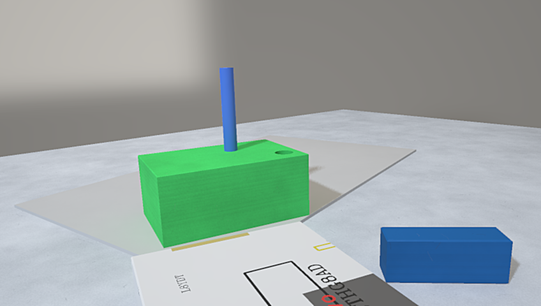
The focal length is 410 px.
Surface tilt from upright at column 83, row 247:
90°
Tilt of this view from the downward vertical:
77°
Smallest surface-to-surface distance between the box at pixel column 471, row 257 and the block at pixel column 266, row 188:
8.1 centimeters
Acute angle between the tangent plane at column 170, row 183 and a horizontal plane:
90°
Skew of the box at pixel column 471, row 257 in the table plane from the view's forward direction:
85°
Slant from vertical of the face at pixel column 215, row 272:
90°
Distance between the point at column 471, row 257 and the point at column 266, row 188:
13.1 centimeters
